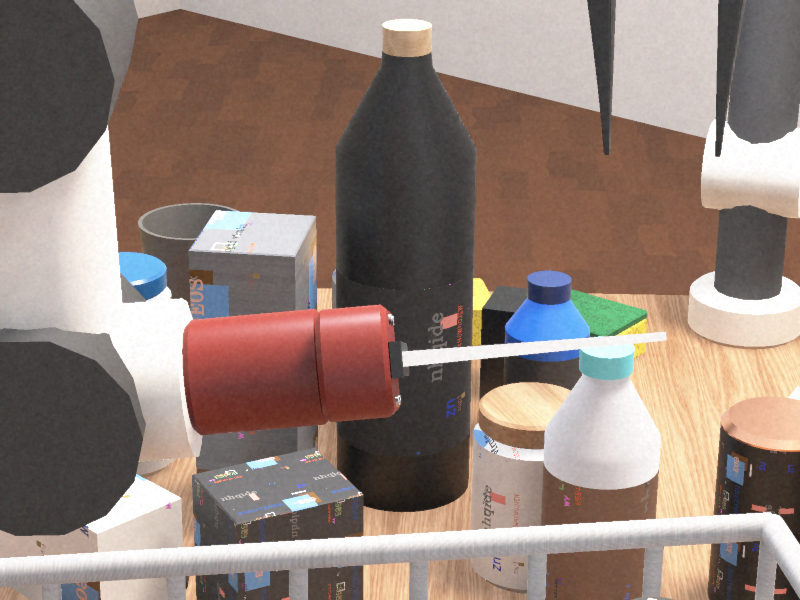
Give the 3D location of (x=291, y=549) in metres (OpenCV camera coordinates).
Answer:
(-0.044, 0.101, 0.787)

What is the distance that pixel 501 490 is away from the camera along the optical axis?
3.735 ft

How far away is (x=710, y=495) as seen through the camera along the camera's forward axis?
128.3 cm

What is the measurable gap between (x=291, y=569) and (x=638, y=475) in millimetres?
329

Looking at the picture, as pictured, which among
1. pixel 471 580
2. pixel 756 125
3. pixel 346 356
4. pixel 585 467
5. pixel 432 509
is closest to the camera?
pixel 346 356

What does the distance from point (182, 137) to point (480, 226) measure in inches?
32.71

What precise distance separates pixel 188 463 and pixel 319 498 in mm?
264

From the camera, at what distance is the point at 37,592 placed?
114.4cm

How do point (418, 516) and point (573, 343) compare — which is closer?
point (573, 343)

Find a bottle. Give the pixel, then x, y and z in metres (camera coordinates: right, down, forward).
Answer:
(409, 271), at (0.006, -0.018, 1.195)

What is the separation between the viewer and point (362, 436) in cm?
124.7

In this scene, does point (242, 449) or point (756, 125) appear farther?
point (756, 125)

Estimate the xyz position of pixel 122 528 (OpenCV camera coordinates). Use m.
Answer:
(-0.156, 0.128, 1.091)

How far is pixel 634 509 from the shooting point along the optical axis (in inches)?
42.31

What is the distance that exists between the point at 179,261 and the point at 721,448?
474mm

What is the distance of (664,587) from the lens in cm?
117.3

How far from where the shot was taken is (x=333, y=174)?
3.98 metres

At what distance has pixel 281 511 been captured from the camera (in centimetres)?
106.1
